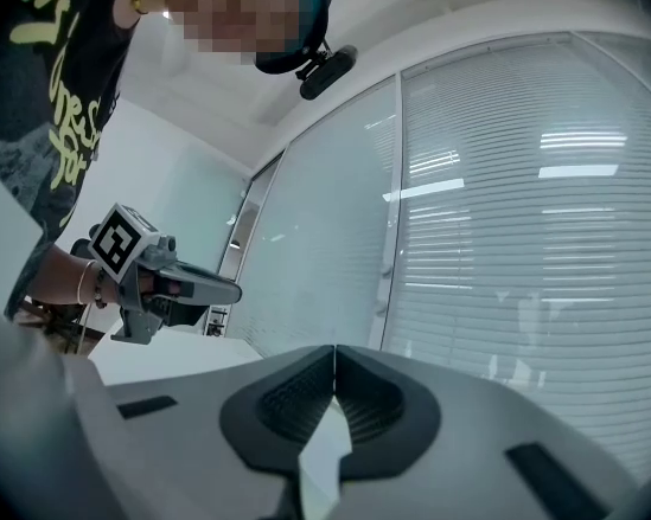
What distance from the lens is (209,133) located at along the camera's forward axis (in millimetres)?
1548

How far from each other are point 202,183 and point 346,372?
2.06 metres

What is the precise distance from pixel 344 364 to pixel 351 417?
0.03 metres

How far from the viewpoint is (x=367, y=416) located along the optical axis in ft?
0.23

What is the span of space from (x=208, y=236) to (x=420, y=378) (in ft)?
6.32

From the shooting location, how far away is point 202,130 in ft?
4.91

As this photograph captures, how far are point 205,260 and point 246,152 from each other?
1285 mm

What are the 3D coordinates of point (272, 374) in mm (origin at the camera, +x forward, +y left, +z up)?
(67, 23, -48)

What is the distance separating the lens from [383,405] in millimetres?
61

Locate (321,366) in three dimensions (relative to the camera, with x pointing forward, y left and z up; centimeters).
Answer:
(9.0, 0.2, -5.8)

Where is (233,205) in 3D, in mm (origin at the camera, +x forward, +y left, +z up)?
(1716, 962, 563)

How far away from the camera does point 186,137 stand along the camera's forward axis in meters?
1.38

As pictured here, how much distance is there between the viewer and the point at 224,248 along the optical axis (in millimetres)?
1658

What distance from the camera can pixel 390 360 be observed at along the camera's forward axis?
0.08 meters

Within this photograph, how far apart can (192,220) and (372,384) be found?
194.3 centimetres

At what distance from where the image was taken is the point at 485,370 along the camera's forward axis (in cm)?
22.8

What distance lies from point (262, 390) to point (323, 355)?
0.04 meters

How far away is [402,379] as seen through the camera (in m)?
0.06
